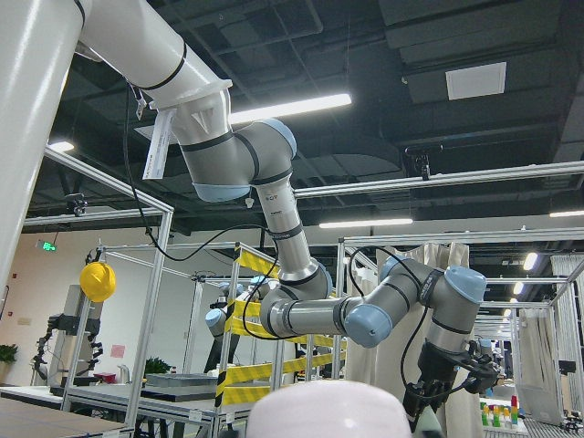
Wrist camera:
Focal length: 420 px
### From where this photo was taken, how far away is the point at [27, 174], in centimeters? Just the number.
50.1

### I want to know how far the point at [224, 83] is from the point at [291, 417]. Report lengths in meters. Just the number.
0.789

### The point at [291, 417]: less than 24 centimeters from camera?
yes

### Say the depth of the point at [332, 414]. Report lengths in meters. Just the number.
0.152

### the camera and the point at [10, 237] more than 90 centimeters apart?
no

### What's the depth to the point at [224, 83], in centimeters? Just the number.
85.0

